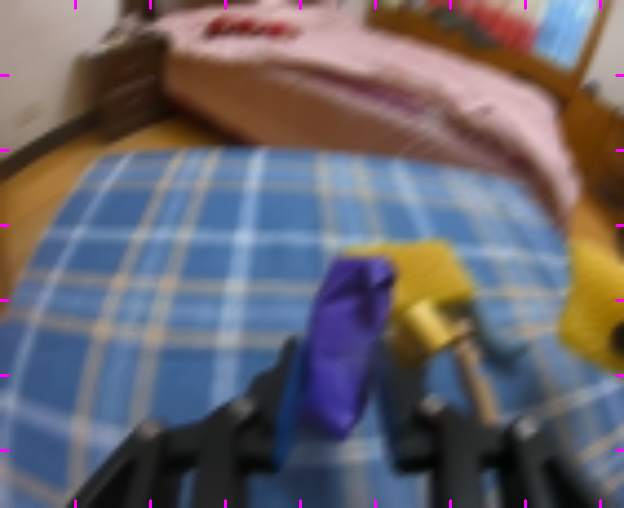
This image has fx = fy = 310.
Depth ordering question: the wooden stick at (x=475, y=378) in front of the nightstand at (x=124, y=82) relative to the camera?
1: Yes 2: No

1

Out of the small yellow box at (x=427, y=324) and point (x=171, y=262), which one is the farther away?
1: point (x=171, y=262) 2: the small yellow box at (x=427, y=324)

1

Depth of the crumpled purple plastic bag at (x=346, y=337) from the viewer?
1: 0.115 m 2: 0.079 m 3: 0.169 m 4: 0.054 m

1

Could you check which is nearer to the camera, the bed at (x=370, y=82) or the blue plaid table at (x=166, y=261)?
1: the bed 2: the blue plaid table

2

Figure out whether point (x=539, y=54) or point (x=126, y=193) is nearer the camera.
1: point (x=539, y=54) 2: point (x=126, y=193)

2

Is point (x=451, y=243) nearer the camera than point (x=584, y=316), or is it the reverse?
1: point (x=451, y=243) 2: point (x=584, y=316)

2

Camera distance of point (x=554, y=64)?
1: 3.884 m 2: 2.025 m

2

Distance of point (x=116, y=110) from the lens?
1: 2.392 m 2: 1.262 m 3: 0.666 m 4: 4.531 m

2

